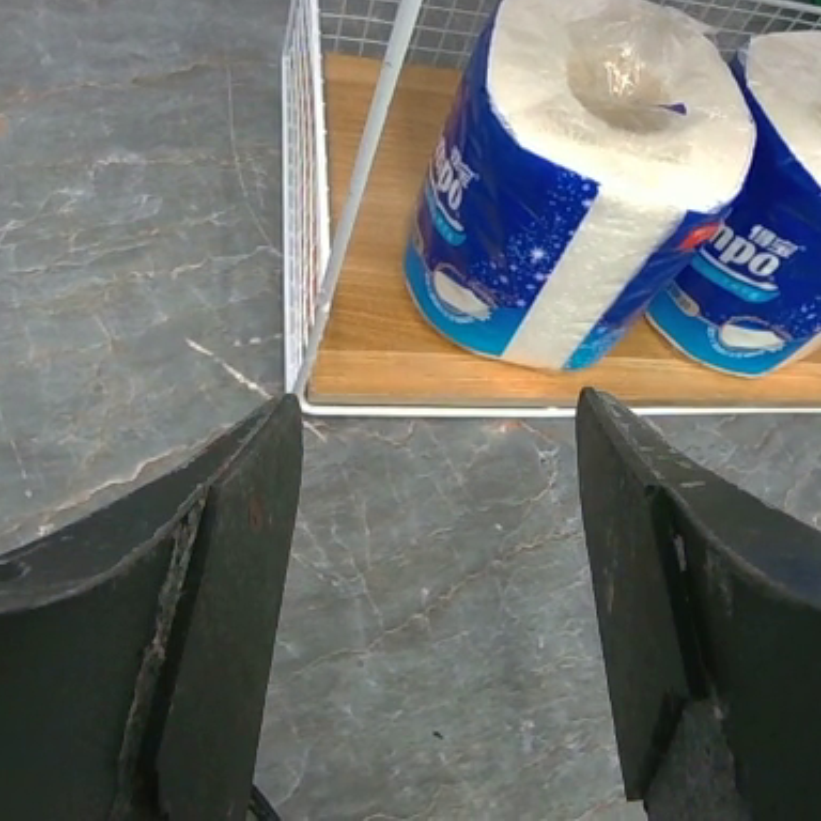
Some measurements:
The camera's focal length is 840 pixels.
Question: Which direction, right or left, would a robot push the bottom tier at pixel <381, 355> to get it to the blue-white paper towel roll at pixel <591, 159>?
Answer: Right

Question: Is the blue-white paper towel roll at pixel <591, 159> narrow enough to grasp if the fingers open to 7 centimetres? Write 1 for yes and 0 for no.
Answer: 0

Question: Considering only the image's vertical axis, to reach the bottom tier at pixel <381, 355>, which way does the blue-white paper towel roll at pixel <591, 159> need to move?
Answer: Down

